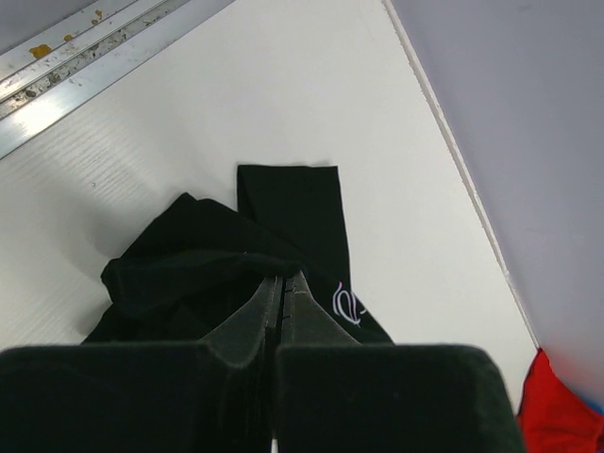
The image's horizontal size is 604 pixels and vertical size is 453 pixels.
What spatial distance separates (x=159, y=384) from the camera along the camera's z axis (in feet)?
0.104

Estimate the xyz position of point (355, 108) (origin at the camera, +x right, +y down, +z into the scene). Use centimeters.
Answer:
(5.7, -13.8, 41.4)

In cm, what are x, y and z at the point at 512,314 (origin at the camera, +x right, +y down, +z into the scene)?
(37.3, 15.0, 65.5)

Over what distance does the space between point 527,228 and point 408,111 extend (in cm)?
26.4

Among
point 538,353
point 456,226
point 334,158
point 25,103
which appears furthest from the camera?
point 538,353

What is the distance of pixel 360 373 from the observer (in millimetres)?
32

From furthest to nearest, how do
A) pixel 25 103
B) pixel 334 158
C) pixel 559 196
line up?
pixel 559 196
pixel 334 158
pixel 25 103

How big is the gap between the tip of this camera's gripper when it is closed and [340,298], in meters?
0.269

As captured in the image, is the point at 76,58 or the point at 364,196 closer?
the point at 76,58

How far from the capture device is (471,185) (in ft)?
1.791

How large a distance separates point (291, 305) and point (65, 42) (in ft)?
0.991

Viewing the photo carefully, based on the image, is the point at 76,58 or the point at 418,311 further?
the point at 418,311

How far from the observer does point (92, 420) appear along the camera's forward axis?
0.098ft

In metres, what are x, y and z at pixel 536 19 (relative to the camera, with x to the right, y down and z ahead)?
(0.223, -0.204, 0.352)

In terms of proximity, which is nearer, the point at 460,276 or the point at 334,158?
the point at 334,158

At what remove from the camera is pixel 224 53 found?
0.329 m

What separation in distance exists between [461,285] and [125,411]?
590 mm

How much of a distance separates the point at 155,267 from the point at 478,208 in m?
0.485

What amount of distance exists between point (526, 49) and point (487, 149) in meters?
0.144

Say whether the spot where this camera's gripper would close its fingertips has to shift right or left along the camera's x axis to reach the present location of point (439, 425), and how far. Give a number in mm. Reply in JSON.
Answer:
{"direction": "right", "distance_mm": 17}

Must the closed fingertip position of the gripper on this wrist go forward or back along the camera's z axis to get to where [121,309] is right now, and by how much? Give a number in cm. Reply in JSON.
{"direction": "forward", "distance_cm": 10.7}

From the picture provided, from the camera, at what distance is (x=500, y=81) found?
41.7 cm

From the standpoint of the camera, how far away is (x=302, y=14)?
1.204 ft

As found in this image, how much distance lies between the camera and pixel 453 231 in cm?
53.5

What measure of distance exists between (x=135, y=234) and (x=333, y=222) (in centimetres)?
20.0

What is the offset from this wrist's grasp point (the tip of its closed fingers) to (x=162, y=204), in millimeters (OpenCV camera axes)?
(-115, -42, 165)

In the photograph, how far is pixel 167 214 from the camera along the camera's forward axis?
307 millimetres
